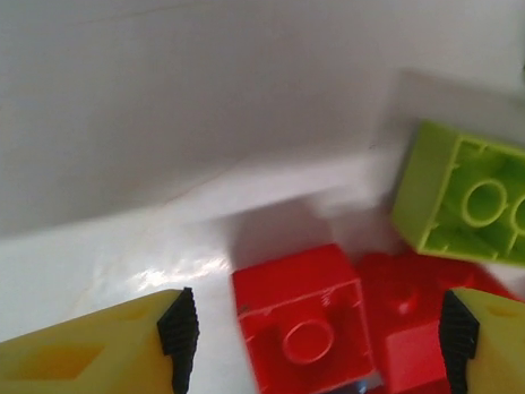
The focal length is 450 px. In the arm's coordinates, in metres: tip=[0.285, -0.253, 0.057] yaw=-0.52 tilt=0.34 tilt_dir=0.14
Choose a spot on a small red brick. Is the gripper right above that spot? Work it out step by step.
Small red brick: at (303, 333)
Going straight down, the gripper lands at: (282, 237)
Error right in the picture: about 0.001 m
Error up in the picture: about -0.018 m
Picture right, in the arm's axes = (cos(yaw), sin(yaw)) = (cos(-0.52), sin(-0.52)) = (0.868, -0.497)
Picture up, in the arm's axes = (-sin(yaw), cos(yaw)) = (0.497, 0.868)
Move = error right * picture right + error up * picture up = 0.001 * (0.868, -0.497) + (-0.018) * (0.497, 0.868) = (-0.008, -0.016) m
Target = tip + move = (0.285, -0.253) + (-0.008, -0.016) = (0.277, -0.269) m
Length of the move = sqrt((-0.008)^2 + (-0.016)^2) = 0.018 m
Lined up (within 0.02 m)? 0.018 < 0.02, so yes
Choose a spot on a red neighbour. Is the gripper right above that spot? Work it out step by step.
Red neighbour: at (411, 327)
Going straight down, the gripper lands at: (282, 237)
Error right in the picture: about 0.026 m
Error up in the picture: about -0.014 m
Picture right, in the arm's axes = (cos(yaw), sin(yaw)) = (cos(-0.52), sin(-0.52)) = (0.868, -0.497)
Picture up, in the arm's axes = (-sin(yaw), cos(yaw)) = (0.497, 0.868)
Move = error right * picture right + error up * picture up = 0.026 * (0.868, -0.497) + (-0.014) * (0.497, 0.868) = (0.016, -0.025) m
Target = tip + move = (0.285, -0.253) + (0.016, -0.025) = (0.301, -0.278) m
Length of the move = sqrt(0.016^2 + (-0.025)^2) = 0.030 m
Lined up (within 0.02 m)? 0.030 >= 0.02, so no
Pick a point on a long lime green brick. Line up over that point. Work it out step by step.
Long lime green brick: at (516, 214)
Going straight down, the gripper lands at: (282, 237)
Error right in the picture: about 0.065 m
Error up in the picture: about 0.006 m
Picture right, in the arm's axes = (cos(yaw), sin(yaw)) = (cos(-0.52), sin(-0.52)) = (0.868, -0.497)
Picture up, in the arm's axes = (-sin(yaw), cos(yaw)) = (0.497, 0.868)
Move = error right * picture right + error up * picture up = 0.065 * (0.868, -0.497) + 0.006 * (0.497, 0.868) = (0.059, -0.027) m
Target = tip + move = (0.285, -0.253) + (0.059, -0.027) = (0.344, -0.280) m
Length of the move = sqrt(0.059^2 + (-0.027)^2) = 0.065 m
Already lined up (within 0.02 m)? 0.065 >= 0.02, so no
